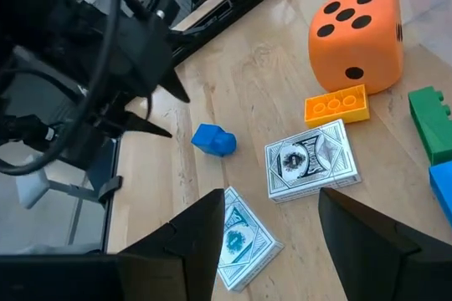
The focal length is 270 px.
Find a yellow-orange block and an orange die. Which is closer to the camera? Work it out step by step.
Yellow-orange block: at (336, 105), depth ≈ 29.2 cm
Orange die: at (356, 42), depth ≈ 24.0 cm
Compare the depths: 24.0 < 29.2
Closer: orange die
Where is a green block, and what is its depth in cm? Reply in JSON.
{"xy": [436, 125], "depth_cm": 21.3}
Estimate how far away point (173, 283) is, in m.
0.053
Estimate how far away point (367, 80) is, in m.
0.272
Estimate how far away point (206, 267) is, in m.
0.076
